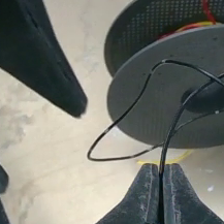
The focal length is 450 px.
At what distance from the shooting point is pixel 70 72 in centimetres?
24.6

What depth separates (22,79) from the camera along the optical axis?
26.3cm

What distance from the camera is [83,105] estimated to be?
250 mm

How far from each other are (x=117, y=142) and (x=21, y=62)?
335 mm

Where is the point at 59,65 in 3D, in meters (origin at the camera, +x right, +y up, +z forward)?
(-0.027, 0.024, 0.242)

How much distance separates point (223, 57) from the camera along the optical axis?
0.381 m

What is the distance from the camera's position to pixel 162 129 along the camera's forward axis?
468mm

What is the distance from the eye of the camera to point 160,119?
453 mm

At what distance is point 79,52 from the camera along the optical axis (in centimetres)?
69.0

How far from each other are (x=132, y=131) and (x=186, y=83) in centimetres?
8.8

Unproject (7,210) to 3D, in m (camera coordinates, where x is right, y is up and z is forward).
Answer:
(-0.132, -0.128, 0.595)

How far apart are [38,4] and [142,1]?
7.50 inches

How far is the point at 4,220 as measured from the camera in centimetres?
58.6

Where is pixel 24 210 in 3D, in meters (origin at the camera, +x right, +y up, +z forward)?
(-0.110, -0.125, 0.586)

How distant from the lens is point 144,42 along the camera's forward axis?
1.427 ft
